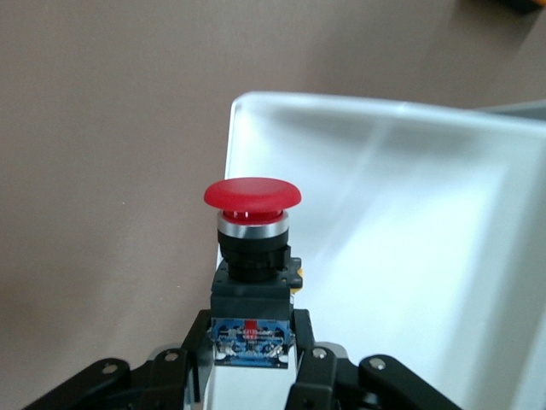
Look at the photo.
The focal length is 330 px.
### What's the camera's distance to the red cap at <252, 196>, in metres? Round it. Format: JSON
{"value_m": 0.13}

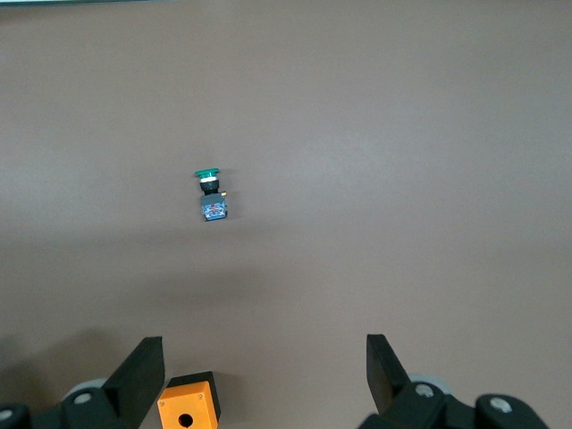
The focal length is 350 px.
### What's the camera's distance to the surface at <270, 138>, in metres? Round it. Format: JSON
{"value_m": 0.55}

